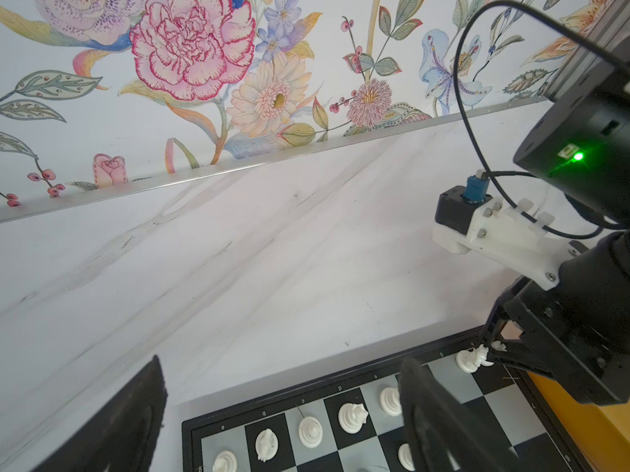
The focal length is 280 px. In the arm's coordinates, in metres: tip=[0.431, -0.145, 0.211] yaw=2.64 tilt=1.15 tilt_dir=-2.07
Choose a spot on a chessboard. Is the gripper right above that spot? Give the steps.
Chessboard: pixel (498, 392)
Where the gripper would land: (277, 426)
Gap right in the picture ≈ 0.202 m
Gap up in the picture ≈ 0.023 m
Picture right, in the arm's axes = (cos(yaw), sin(yaw)) = (cos(2.64), sin(2.64)) = (-0.877, 0.481)
Picture up, in the arm's axes = (-sin(yaw), cos(yaw)) = (-0.481, -0.877)
Move = gap right * picture right + gap up * picture up = 0.202 * (-0.877, 0.481) + 0.023 * (-0.481, -0.877) = (-0.188, 0.077) m
Goal = tip + move = (0.431, -0.145) + (-0.188, 0.077) = (0.243, -0.068) m
Length of the move = sqrt((-0.188)^2 + 0.077^2) = 0.203 m
Lined up (within 0.02 m)? 0.203 >= 0.02, so no
